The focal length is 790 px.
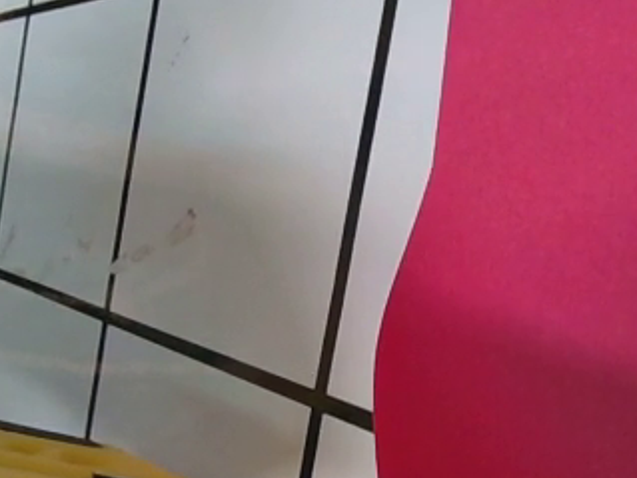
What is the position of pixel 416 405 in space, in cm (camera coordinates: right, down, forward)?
(1.8, 3.1, 14.3)

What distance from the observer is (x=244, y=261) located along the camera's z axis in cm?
19.2

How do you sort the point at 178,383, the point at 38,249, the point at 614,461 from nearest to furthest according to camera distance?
the point at 614,461
the point at 178,383
the point at 38,249

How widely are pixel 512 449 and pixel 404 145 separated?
6.3 centimetres

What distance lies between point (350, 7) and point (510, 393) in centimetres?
9.2

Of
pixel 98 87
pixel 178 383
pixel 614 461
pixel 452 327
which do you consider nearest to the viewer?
pixel 614 461

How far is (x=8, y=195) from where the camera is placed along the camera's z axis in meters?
0.311

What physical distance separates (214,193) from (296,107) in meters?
0.035

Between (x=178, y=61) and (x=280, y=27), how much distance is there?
0.046 m

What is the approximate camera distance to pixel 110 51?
0.856ft

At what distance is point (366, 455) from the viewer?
152 mm

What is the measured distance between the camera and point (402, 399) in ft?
0.480

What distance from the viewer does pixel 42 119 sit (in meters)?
0.295

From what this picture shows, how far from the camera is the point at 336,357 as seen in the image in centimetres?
16.3

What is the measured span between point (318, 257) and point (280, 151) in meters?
0.030

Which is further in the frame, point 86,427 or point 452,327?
point 86,427

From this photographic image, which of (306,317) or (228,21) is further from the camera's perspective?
(228,21)

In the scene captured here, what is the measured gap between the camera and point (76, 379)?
0.250 meters

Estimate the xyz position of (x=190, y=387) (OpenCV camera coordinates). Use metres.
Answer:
(-0.032, 0.038, 0.202)

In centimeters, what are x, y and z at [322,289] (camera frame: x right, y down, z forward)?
(0.1, 1.1, 16.9)

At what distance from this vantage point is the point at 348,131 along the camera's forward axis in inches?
6.69

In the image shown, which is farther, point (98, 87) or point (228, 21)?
point (98, 87)
